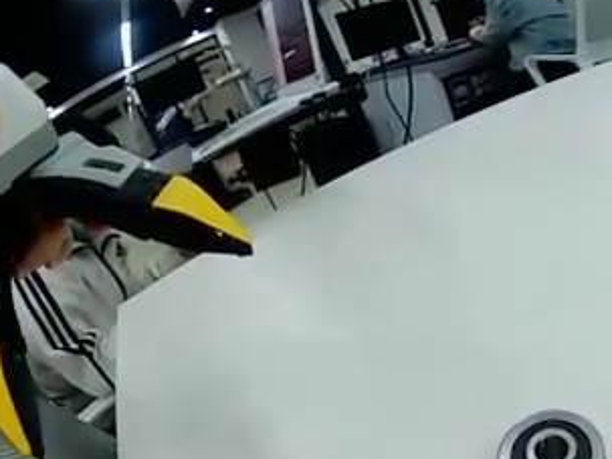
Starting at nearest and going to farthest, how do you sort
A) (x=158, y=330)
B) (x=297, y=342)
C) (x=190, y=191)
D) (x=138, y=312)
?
1. (x=190, y=191)
2. (x=297, y=342)
3. (x=158, y=330)
4. (x=138, y=312)

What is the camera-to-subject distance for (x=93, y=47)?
13.120 feet

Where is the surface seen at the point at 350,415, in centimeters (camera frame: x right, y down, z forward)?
(2.2, 9.2, 19.8)

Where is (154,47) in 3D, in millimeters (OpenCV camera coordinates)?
(-1865, -2355, 4834)

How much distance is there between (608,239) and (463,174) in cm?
20.9

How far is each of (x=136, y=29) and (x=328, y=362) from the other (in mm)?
4968

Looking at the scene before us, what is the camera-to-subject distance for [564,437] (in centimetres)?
11.8

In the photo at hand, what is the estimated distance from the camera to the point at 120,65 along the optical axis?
4717 millimetres

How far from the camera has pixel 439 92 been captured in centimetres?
196.5

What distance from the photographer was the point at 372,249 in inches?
13.96

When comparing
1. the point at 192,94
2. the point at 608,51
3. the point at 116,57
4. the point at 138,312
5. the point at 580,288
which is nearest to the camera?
the point at 580,288

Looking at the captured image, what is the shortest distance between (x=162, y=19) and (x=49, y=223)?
16.385 feet

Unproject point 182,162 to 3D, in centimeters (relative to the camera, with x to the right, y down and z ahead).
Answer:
(-89.4, -50.9, 303.9)

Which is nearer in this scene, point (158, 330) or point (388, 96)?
point (158, 330)

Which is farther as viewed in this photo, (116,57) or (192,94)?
(116,57)

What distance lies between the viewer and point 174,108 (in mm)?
3234

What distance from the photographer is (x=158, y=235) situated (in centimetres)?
18.1

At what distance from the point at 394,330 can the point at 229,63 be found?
529.6cm

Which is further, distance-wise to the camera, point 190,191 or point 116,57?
point 116,57

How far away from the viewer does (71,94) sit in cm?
455.1

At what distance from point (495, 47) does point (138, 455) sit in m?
2.212

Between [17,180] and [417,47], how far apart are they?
9.801 feet

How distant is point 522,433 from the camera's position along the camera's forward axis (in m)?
0.131
